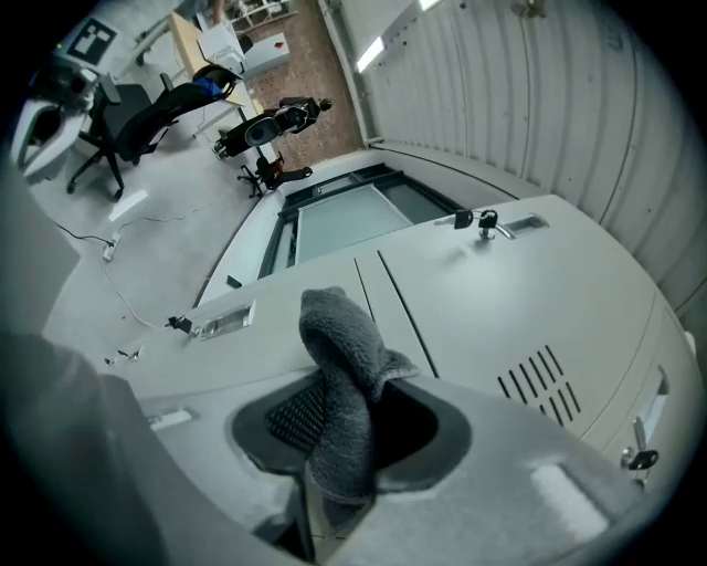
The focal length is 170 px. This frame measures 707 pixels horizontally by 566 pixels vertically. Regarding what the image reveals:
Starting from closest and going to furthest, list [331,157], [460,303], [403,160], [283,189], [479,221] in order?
1. [460,303]
2. [479,221]
3. [403,160]
4. [283,189]
5. [331,157]

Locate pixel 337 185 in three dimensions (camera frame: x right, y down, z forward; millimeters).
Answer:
(-333, -1888, 2934)

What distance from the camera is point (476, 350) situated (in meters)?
0.103

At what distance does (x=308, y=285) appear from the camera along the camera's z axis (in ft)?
0.651

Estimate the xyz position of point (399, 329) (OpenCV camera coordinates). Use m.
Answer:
(0.037, 0.039, 0.134)

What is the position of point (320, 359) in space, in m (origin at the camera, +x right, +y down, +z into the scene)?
(-0.019, 0.044, 0.089)

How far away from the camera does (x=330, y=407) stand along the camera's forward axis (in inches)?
3.00

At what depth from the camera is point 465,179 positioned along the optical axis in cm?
130.5

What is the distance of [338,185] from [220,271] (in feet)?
8.499

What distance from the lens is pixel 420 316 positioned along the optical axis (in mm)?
136

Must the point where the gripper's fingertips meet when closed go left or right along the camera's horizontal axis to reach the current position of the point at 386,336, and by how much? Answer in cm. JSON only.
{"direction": "right", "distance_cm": 3.3}

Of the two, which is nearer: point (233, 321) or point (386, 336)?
point (386, 336)

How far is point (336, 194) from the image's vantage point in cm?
261.5

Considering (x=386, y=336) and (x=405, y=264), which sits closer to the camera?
(x=386, y=336)

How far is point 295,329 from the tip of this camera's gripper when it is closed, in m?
0.076

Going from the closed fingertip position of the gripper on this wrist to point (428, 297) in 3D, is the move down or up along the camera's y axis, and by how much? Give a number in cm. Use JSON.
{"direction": "up", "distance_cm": 3.9}

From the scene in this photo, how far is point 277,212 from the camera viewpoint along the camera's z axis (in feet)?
8.635

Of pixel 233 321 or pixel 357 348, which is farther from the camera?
pixel 233 321

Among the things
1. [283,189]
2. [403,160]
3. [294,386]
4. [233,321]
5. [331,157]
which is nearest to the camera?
[294,386]

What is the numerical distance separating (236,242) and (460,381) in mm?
2074

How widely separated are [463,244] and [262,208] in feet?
9.262

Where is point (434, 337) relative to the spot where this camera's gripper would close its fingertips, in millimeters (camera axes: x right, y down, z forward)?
(70, -10, 14)

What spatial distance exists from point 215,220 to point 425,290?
7.482ft

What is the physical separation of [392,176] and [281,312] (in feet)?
10.113

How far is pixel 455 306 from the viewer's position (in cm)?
13.2

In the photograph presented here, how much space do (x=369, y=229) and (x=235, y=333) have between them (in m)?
1.671

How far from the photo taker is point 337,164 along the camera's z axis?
2990 mm
